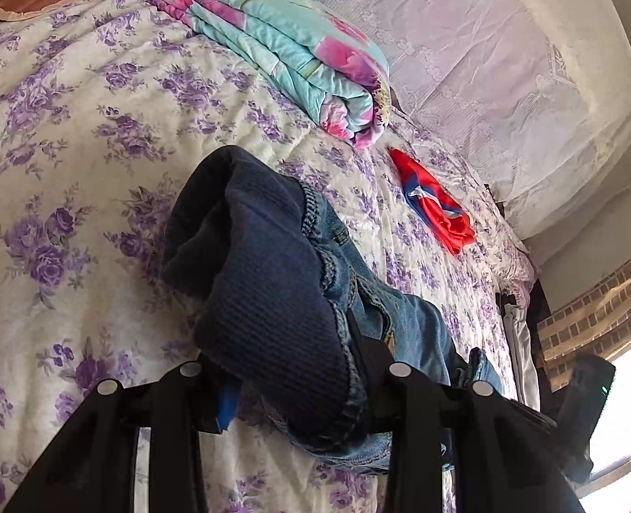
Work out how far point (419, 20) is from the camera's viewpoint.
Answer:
49.9 cm.
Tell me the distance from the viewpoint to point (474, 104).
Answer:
63.5 cm.
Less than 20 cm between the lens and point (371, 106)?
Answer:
Nope.
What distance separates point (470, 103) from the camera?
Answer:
63.8 cm.
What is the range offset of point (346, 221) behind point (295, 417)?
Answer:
20.5 cm.
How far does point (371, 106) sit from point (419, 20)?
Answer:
46.2 cm.
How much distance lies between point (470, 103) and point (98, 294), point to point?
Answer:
89.2 cm.
